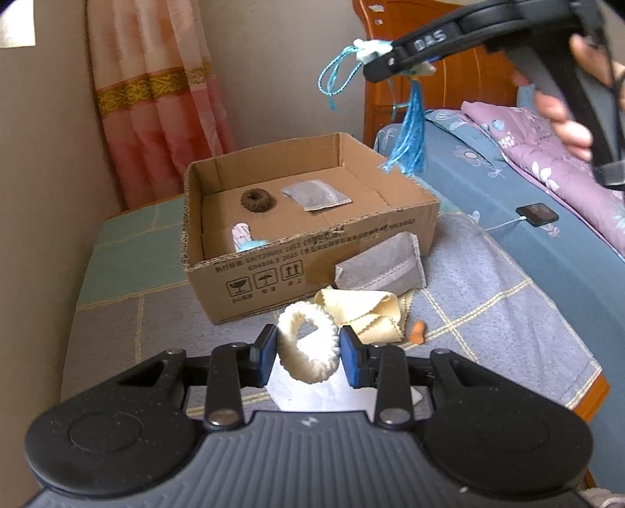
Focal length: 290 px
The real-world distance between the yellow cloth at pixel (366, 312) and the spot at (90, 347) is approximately 11.6 inches.
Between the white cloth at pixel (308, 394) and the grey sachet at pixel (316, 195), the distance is 9.8 inches.
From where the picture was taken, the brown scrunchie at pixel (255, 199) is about 15.8 inches away.
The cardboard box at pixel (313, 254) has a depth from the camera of 10.0 inches.
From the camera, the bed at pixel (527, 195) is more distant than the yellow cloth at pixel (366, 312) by 16.7 inches.
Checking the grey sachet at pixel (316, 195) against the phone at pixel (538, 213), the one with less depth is the grey sachet.
